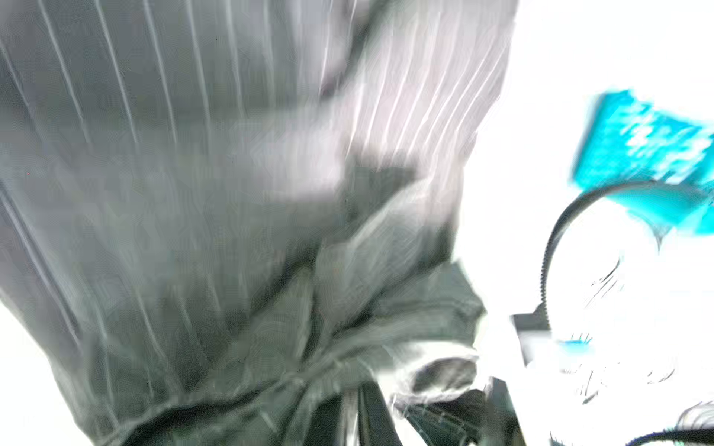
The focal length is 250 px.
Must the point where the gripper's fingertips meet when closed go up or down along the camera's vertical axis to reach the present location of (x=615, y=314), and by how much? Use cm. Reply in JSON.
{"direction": "down", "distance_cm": 12.0}

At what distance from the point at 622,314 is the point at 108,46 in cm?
81.6

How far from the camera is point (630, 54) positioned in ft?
0.657

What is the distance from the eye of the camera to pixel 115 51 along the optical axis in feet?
0.277

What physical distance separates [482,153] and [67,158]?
0.249m

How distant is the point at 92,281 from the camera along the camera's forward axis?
104 millimetres

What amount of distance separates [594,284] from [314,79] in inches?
26.80

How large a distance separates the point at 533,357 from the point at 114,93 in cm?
24.2

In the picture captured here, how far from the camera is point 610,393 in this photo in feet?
1.788

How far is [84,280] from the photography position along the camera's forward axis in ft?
0.336

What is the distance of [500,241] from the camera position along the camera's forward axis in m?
0.276

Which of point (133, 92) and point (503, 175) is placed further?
point (503, 175)

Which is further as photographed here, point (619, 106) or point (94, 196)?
point (619, 106)

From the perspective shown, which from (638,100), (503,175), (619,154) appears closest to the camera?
(503,175)

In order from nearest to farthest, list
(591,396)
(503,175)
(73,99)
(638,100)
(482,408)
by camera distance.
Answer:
(73,99) < (482,408) < (503,175) < (638,100) < (591,396)

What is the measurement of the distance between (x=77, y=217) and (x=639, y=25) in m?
0.357

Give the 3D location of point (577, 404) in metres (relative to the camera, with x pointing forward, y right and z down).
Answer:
(0.585, 0.530, 0.385)

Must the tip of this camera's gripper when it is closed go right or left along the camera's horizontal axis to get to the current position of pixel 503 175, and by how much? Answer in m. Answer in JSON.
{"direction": "right", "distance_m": 0.147}

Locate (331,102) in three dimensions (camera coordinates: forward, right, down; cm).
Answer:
(11.8, -1.0, -5.6)

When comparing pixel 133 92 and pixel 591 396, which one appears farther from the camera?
pixel 591 396

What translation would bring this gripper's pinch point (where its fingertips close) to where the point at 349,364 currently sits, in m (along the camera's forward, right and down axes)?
(0.015, -0.001, 0.005)

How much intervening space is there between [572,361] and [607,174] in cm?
28.6

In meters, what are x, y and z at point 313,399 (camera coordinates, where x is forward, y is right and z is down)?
(0.111, -0.017, 0.071)

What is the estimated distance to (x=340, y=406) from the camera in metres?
0.073

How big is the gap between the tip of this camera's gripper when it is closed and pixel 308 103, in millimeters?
108

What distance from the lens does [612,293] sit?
531 millimetres

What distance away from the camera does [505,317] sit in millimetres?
169
